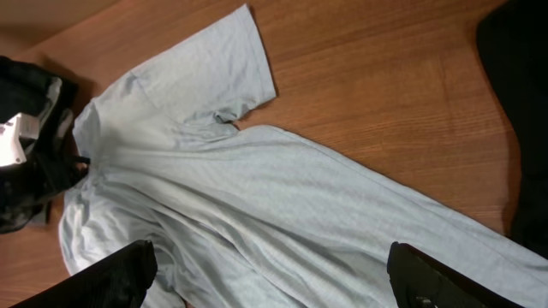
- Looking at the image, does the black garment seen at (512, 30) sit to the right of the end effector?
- Yep
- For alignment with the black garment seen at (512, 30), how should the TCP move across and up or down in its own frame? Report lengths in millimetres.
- 251 millimetres to the right and 68 millimetres up
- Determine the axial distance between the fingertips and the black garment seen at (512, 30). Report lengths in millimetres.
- 246 millimetres
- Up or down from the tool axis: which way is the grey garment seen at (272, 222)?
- Down
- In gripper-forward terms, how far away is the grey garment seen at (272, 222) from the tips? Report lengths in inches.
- 8.6 inches
